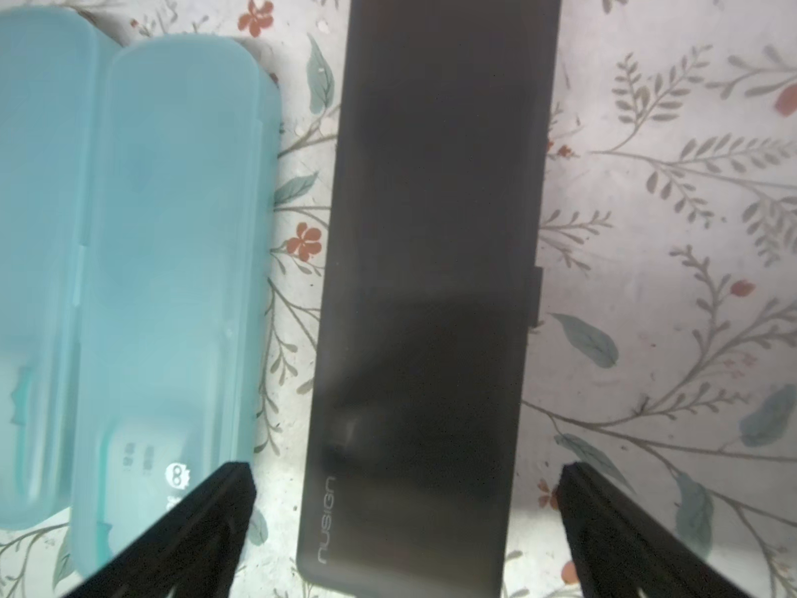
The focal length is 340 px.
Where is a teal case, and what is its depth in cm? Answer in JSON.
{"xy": [182, 215], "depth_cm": 14.0}
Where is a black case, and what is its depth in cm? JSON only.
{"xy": [431, 291], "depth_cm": 11.6}
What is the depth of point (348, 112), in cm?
12.3
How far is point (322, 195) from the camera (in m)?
0.145
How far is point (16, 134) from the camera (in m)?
0.155
